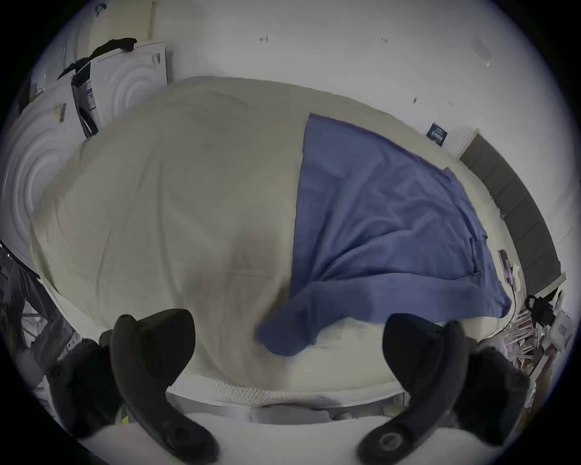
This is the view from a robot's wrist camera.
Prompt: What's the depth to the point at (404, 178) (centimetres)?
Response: The depth is 26.4 centimetres.

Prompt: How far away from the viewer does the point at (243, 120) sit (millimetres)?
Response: 271 millimetres, roughly.

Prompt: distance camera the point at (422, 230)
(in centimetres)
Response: Roughly 21.2 centimetres from the viewpoint.

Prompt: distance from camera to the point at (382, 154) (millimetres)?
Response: 293 millimetres, roughly.

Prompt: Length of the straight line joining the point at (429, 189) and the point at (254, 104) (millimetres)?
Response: Around 424 millimetres.

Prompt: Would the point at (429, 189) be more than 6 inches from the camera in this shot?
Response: Yes

